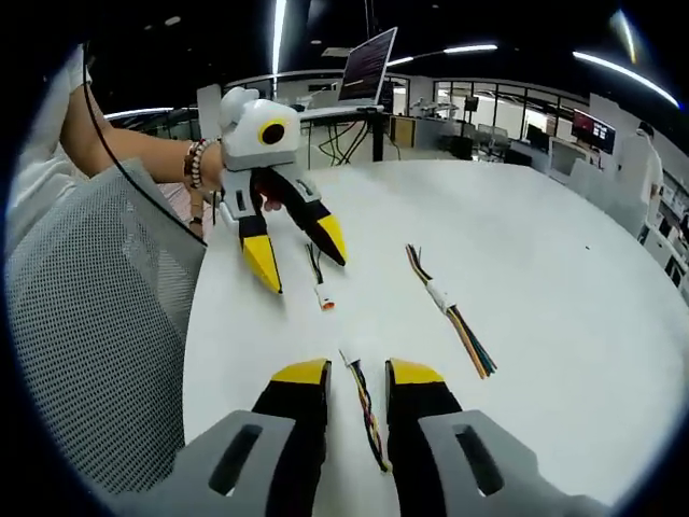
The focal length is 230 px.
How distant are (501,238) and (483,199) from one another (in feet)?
0.50

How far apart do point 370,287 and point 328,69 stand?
6.08 metres

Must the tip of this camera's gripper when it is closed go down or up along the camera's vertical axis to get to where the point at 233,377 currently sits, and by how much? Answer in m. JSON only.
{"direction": "down", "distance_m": 0.027}

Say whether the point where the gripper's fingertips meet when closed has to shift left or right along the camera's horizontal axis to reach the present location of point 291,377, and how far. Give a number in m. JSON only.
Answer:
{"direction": "left", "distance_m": 0.040}

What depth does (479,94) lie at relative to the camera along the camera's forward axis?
365.1 centimetres

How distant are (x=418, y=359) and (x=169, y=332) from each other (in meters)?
0.23

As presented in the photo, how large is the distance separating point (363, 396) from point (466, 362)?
0.08m

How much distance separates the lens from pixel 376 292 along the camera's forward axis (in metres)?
0.20

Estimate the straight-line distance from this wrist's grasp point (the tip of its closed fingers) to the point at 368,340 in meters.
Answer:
0.03

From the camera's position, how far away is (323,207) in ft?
0.72

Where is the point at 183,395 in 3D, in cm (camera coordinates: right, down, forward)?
(-12.6, 9.9, 11.3)

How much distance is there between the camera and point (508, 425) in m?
0.09

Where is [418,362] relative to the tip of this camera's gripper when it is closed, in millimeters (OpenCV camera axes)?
(35, 15, 17)

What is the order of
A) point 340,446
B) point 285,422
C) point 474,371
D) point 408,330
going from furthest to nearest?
point 408,330 → point 474,371 → point 340,446 → point 285,422

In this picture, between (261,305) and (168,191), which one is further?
(168,191)

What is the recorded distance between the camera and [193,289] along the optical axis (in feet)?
0.73

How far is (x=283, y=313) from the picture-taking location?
181mm

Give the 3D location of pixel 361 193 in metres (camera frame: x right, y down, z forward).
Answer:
(0.015, -0.123, 0.388)

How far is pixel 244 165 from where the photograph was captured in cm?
19.1

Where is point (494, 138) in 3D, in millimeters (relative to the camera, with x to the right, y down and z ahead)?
(2925, -2564, 3492)

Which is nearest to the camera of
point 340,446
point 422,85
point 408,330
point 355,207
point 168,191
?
point 340,446

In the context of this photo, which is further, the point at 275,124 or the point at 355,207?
the point at 355,207

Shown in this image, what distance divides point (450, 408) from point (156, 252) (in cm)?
29.1

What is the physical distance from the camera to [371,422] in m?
0.11

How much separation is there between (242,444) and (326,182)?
1.486 ft

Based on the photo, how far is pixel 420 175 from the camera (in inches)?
19.11

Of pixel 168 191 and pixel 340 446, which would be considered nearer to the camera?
pixel 340 446
